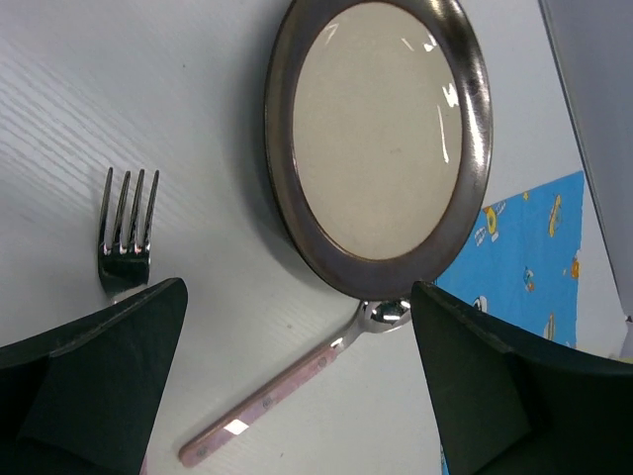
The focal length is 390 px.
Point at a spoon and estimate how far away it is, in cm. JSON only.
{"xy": [374, 317], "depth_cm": 28.9}
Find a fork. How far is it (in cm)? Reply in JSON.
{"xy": [122, 259], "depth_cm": 18.2}
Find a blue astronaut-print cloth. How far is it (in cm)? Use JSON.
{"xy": [515, 269], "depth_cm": 44.4}
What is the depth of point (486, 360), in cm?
8.6
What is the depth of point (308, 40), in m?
0.211
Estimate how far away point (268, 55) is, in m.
0.220
